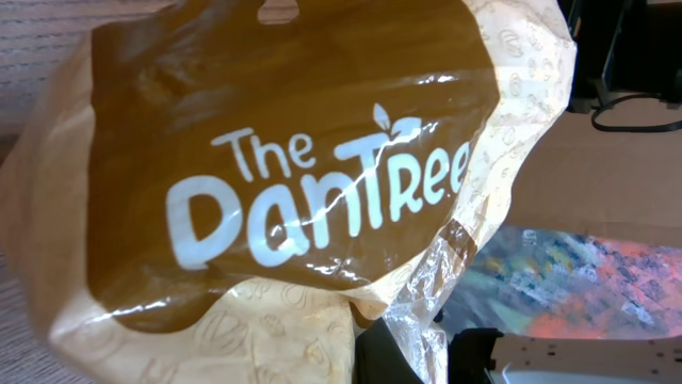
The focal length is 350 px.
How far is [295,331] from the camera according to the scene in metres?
0.066

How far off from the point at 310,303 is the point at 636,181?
861 millimetres

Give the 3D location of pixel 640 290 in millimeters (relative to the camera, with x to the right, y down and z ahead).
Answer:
(666, 217, 762)

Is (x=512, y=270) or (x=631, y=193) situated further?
(x=512, y=270)

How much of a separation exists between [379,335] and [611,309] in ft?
3.192

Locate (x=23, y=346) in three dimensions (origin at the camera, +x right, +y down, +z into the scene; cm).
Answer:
(-16.8, 8.1, 18.1)

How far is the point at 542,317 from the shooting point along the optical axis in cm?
85.3

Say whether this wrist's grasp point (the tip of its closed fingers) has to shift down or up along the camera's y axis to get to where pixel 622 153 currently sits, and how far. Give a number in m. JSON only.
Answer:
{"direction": "up", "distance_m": 0.113}

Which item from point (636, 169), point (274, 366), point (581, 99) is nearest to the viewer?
point (274, 366)

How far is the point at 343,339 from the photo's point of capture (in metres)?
0.068

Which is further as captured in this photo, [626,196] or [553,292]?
[553,292]

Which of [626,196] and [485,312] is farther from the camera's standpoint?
[485,312]

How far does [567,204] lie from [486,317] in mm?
357

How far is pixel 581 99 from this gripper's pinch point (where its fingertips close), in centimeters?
27.4

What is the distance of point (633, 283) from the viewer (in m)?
0.771

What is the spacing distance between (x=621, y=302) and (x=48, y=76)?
1042 mm

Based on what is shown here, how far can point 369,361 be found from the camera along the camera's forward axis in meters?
0.061

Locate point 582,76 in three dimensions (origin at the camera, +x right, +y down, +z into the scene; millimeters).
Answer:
(163, -79, 232)

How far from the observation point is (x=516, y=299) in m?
0.889

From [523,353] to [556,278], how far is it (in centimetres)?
57.4

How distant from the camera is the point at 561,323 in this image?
833 mm

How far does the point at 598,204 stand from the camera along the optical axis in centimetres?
74.7

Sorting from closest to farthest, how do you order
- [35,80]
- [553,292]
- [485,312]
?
[35,80] < [553,292] < [485,312]

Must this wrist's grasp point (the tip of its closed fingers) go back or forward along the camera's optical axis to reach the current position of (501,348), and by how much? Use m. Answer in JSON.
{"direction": "forward", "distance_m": 0.306}

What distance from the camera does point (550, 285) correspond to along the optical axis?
85.5 cm

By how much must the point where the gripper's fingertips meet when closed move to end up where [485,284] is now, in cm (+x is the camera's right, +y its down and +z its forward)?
(38.8, 21.3, 83.7)

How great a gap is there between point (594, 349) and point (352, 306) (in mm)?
392
